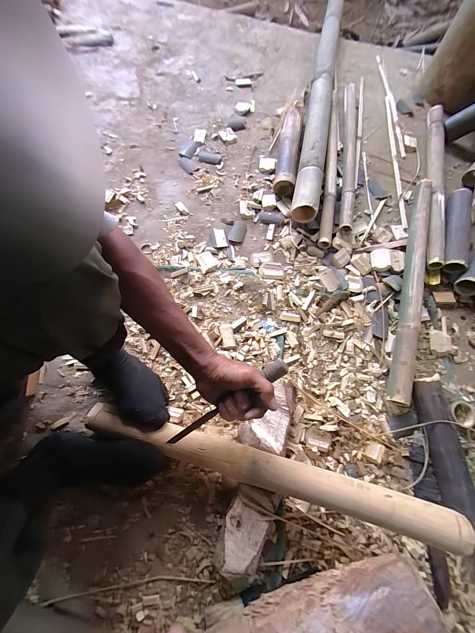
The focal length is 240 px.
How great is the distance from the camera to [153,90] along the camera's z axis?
2.787 feet

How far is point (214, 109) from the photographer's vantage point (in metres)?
0.831

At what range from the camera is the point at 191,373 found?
0.381 meters

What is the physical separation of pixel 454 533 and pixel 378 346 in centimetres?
33.3

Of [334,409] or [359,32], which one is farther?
[359,32]

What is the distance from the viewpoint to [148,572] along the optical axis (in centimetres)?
43.1

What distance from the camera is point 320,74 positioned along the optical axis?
801 millimetres

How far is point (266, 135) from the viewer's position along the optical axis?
80.0 centimetres

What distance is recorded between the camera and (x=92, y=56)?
85.8 centimetres

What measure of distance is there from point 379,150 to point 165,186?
2.312 feet

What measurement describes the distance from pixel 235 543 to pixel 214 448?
0.497 feet

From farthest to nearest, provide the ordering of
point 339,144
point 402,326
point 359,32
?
point 359,32, point 339,144, point 402,326

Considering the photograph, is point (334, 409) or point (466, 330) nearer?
point (334, 409)

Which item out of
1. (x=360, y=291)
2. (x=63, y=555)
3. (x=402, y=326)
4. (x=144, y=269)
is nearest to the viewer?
(x=144, y=269)

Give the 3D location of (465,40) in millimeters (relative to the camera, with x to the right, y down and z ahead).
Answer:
(699, -849, 749)

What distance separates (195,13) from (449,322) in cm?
148.5

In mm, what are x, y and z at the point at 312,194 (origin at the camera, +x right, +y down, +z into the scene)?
(190, -306, 614)

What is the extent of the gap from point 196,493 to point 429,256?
2.548ft

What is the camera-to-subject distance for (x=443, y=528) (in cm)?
35.9

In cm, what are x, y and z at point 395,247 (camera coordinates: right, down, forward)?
(43.3, -18.9, 66.8)

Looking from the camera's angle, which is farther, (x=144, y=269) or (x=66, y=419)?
(x=66, y=419)

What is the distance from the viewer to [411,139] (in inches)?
31.74

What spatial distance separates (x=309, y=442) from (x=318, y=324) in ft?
0.852
